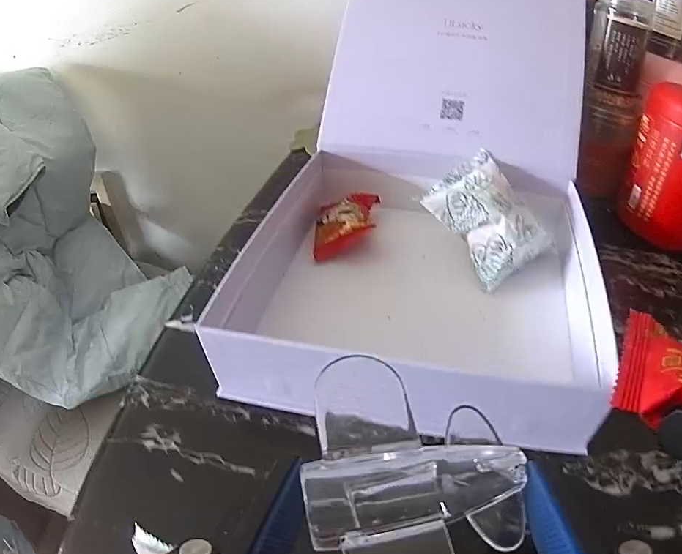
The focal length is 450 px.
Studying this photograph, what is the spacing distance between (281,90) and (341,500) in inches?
24.35

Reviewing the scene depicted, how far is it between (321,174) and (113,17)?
0.531 m

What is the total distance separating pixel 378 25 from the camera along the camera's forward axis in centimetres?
37.6

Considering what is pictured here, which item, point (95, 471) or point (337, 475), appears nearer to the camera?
point (337, 475)

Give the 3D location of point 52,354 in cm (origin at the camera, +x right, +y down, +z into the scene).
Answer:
(-43.2, 9.4, 56.0)

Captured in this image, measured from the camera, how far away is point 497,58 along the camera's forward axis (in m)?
0.350

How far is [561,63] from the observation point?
0.336 metres

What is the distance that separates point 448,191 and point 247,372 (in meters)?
0.185

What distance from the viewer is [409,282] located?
1.085 ft

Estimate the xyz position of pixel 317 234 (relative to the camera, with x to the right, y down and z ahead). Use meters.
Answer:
(-0.019, -0.034, 0.360)

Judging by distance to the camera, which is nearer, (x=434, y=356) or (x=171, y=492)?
(x=171, y=492)

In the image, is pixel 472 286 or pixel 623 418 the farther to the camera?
pixel 472 286

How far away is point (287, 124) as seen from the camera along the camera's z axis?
647 mm

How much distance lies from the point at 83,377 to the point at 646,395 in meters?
0.673

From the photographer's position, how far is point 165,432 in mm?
251

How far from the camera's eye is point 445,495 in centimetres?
9.9

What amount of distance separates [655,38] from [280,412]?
0.503 meters

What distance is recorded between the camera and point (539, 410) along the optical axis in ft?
0.657

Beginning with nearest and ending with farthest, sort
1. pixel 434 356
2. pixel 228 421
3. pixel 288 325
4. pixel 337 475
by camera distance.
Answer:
pixel 337 475
pixel 228 421
pixel 434 356
pixel 288 325

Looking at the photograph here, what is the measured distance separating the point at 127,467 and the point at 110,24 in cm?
69.0

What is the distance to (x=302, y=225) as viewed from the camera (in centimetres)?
37.0

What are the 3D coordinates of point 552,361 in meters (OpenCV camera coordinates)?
(0.137, 0.053, 0.266)

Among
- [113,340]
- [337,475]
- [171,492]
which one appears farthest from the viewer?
[113,340]
